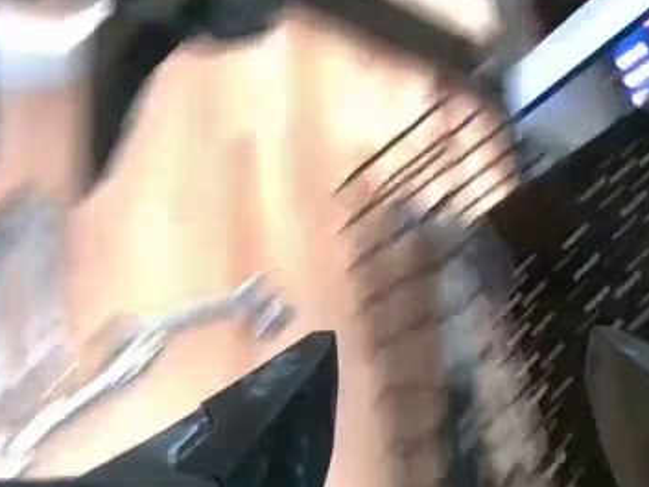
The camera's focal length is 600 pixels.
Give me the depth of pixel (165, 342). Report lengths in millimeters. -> 345
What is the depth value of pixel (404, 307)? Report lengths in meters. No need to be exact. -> 0.45
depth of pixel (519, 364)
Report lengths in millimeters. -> 449
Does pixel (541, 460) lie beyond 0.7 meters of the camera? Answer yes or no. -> No
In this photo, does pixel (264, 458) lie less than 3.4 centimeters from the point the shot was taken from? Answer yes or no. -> No
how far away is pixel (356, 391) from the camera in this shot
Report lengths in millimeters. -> 396
